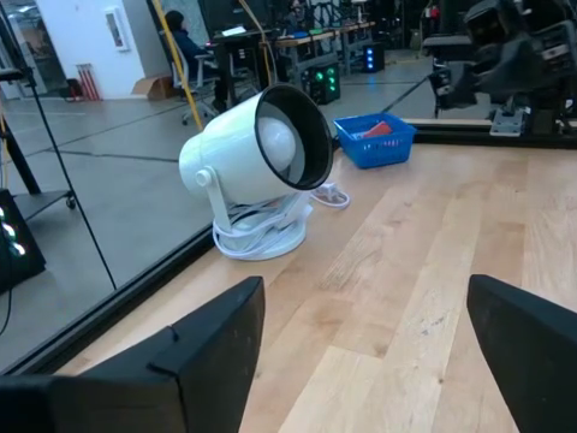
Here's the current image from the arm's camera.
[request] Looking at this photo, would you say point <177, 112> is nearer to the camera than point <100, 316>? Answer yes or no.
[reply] No.
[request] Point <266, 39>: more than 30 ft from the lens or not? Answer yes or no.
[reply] No.
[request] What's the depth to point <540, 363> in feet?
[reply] 0.2 ft.
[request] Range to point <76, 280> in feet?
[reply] 6.8 ft.
